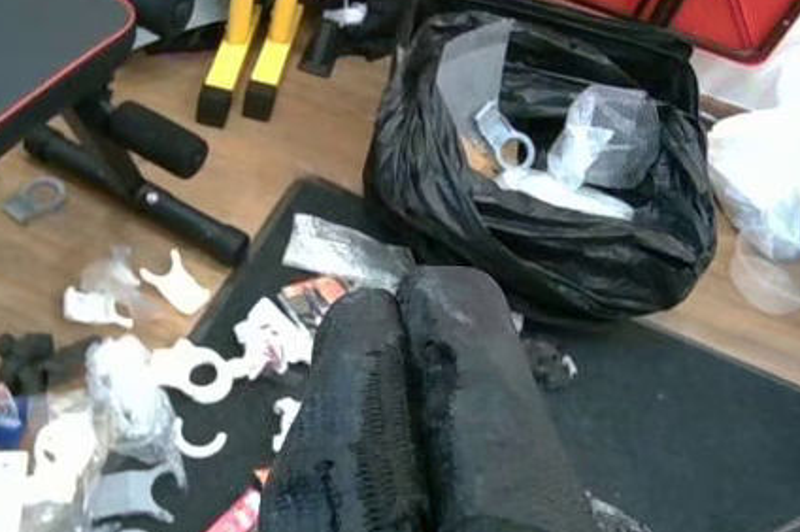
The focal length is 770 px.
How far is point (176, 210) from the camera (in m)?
1.03
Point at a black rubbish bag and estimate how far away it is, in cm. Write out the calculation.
Position in the image: (566, 266)
Edges: (377, 116), (711, 202)
Size in the image = √((711 − 377)² + (202 − 116)²) = 345 px
Physical size ≈ 46.8 cm
Distance = focal length × physical size ÷ size in the image = 770 × 46.8 ÷ 345 = 104.5 cm
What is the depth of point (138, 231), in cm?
104.2
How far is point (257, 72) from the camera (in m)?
1.27
